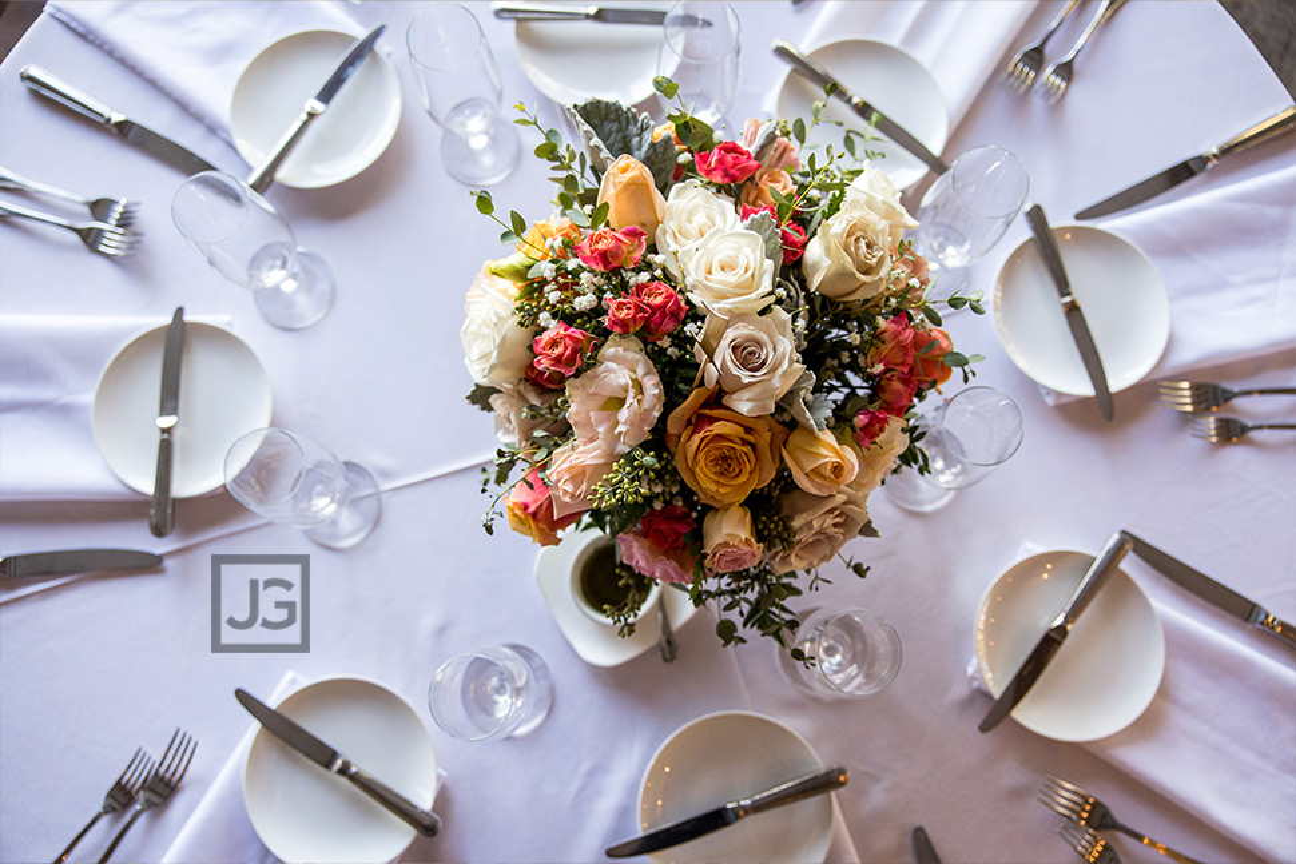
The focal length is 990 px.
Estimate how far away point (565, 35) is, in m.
0.984
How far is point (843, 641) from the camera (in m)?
0.862
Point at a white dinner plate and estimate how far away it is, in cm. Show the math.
Location: (1085, 657)
Edges: (996, 578), (1143, 711)
Apparent span = √((1143 − 996)² + (711 − 578)²) = 198 px
Actual span ≈ 17.5 cm
Distance from the camera = focal length × actual span ÷ apparent span = 990 × 17.5 ÷ 198 = 87.5 cm
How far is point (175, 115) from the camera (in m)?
0.995
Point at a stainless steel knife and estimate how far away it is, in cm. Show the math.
Location: (167, 426)
Edges: (159, 536), (181, 306)
Apparent span = √((181 − 159)² + (536 − 306)²) = 231 px
Actual span ≈ 21.3 cm
Distance from the camera = focal length × actual span ÷ apparent span = 990 × 21.3 ÷ 231 = 91.3 cm
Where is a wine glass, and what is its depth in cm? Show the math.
Location: (253, 249)
Edges: (185, 182), (324, 315)
Apparent span = √((324 − 185)² + (315 − 182)²) = 192 px
Actual span ≈ 17.5 cm
Distance from the camera = focal length × actual span ÷ apparent span = 990 × 17.5 ÷ 192 = 90.2 cm
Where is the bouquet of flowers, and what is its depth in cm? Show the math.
Location: (706, 355)
Edges: (670, 83), (726, 640)
Apparent span = √((726 − 670)² + (640 − 83)²) = 560 px
Actual span ≈ 35.7 cm
Distance from the camera = focal length × actual span ÷ apparent span = 990 × 35.7 ÷ 560 = 63.1 cm
